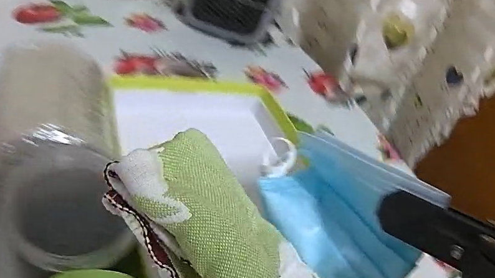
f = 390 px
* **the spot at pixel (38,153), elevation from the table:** 6.1 cm
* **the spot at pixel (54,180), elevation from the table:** 6.0 cm
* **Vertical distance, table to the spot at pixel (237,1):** 5.9 cm
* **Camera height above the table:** 20.5 cm
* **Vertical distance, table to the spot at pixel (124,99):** 1.6 cm
